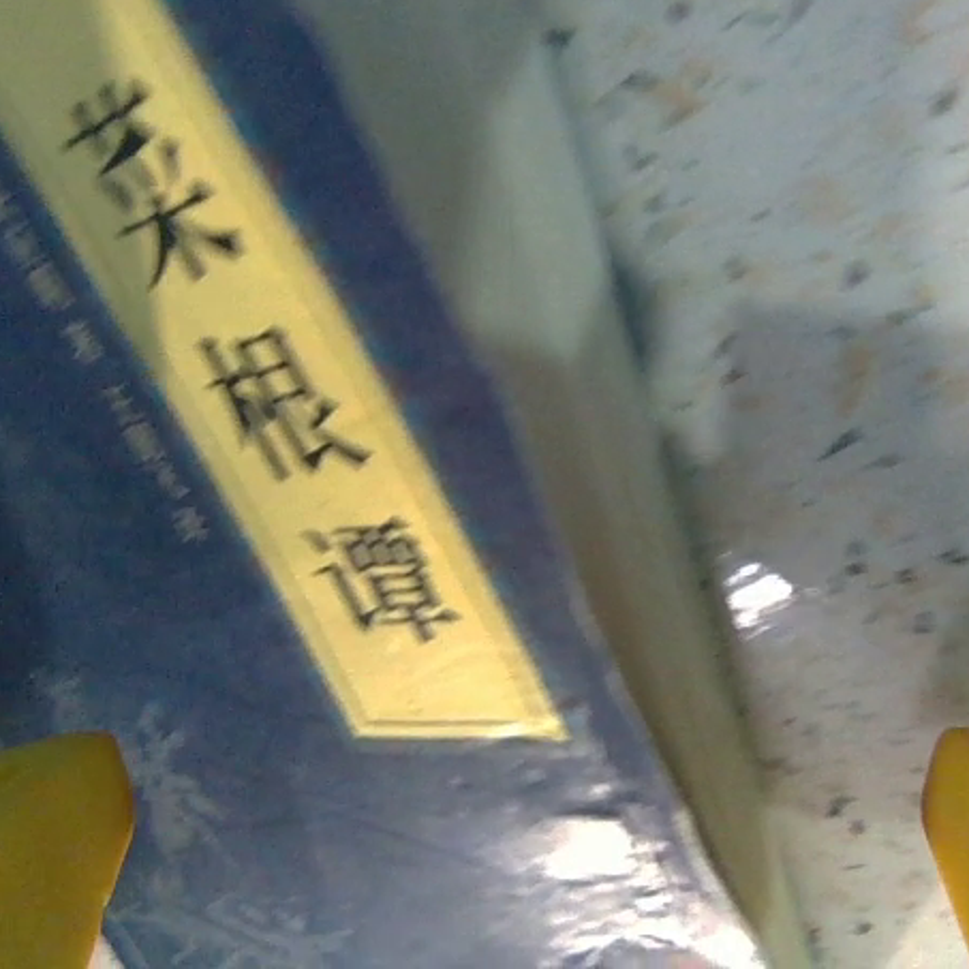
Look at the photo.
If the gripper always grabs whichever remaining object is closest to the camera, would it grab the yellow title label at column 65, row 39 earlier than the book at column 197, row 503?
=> yes
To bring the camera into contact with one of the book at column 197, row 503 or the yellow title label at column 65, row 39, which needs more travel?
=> the book
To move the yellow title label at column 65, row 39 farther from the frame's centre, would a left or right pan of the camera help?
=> right
